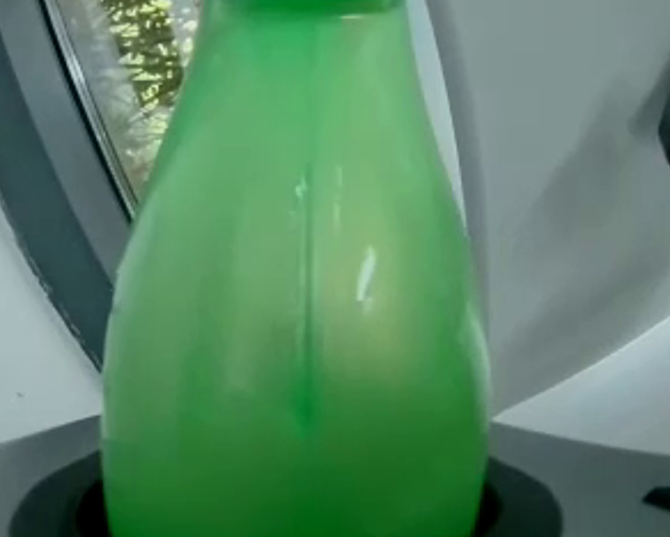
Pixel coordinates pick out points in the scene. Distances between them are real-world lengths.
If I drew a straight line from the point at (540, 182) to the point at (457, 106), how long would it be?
approximately 120 mm
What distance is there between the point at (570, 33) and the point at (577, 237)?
approximately 208 mm
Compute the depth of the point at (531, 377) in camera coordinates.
approximately 391 mm
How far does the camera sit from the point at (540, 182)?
approximately 308 mm
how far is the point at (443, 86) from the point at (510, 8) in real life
approximately 104 mm
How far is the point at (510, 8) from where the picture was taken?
approximately 240 mm
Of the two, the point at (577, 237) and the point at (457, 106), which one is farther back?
the point at (577, 237)
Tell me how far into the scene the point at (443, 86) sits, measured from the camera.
approximately 249 mm
